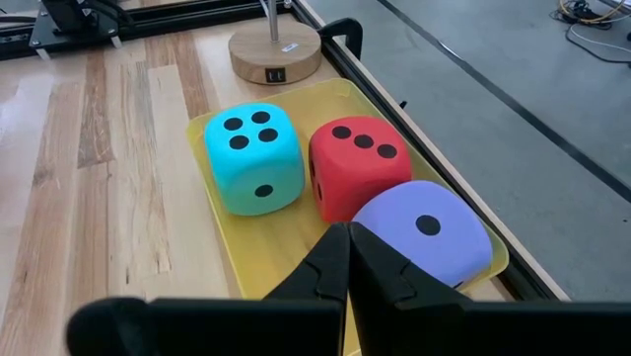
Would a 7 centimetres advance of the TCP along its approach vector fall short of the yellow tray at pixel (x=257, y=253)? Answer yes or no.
Yes.

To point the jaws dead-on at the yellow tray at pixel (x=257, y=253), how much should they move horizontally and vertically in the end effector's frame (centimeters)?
To face the yellow tray at pixel (x=257, y=253) head-on, the hand should translate 6.7 centimetres to the left and 11.5 centimetres down.

